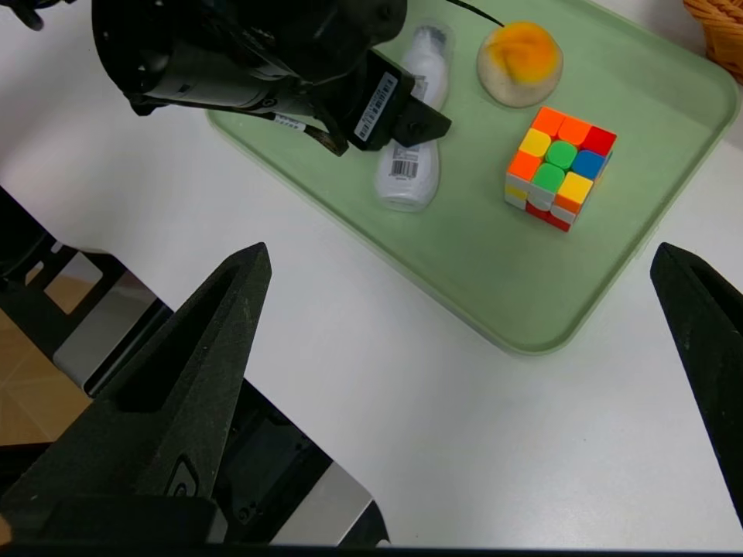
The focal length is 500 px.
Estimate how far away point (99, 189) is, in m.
0.46
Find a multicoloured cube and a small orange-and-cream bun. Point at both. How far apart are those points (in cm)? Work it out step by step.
Multicoloured cube: at (564, 149), depth ≈ 33.5 cm
Small orange-and-cream bun: at (520, 56), depth ≈ 37.4 cm
Gap across the image ≈ 8.3 cm
Depth gap = 37.4 - 33.5 = 3.9 cm
Total distance = √(gap across the image² + depth gap²) = √(8.3² + 3.9²) = 9.2 cm
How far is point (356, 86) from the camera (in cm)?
28.6
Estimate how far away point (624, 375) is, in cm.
35.2
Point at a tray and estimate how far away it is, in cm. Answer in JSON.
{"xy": [520, 275], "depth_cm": 37.8}
